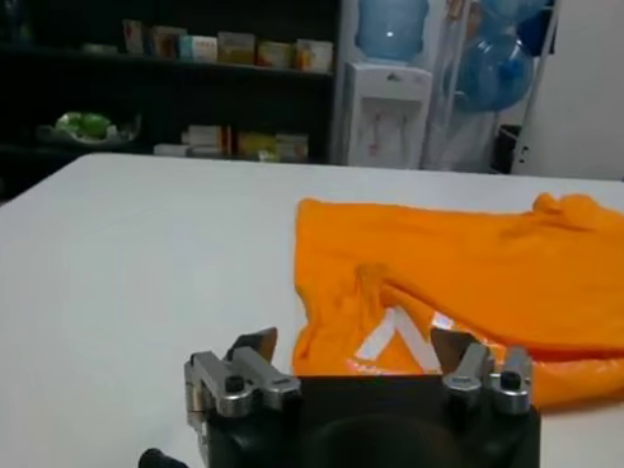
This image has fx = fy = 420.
**Question:** If I'm looking through this camera, how far away is the spot at [522, 332], in m? Roughly is fine.
**Answer:** I'd estimate 0.31 metres.

**Question:** Tell me the distance between the camera and the spot at [36, 439]. I need it in m. Roughly is fine.
**Answer:** Close to 0.22 metres.

**Question:** How far is the spot at [75, 157] away from the spot at [522, 332], in m? Roughly is fine.
**Answer:** My estimate is 1.77 metres.

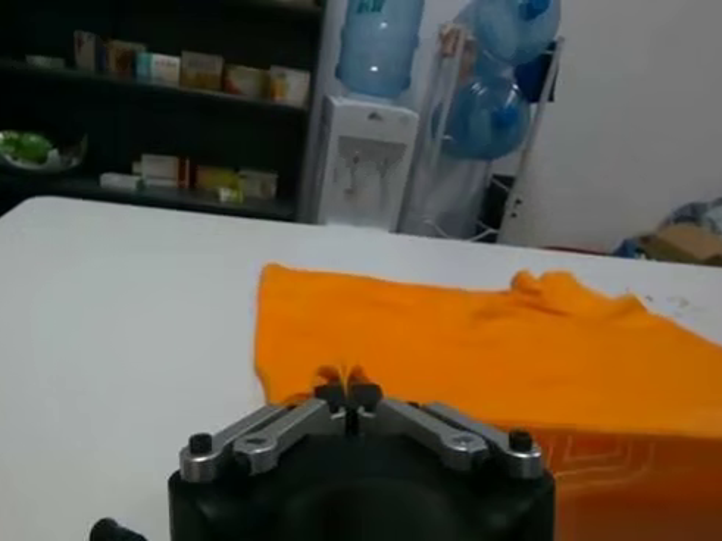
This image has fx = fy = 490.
**Question:** If I'm looking through this camera, how far away is the spot at [112, 422], in m? Roughly is fine.
**Answer:** I'd estimate 0.31 metres.

**Question:** Tell me the distance between the camera and the spot at [128, 166]. I need it in m. Roughly is fine.
**Answer:** Close to 1.84 metres.

**Question:** How far is the spot at [128, 166] away from the spot at [663, 224], in m? Roughly is fine.
**Answer:** My estimate is 2.39 metres.

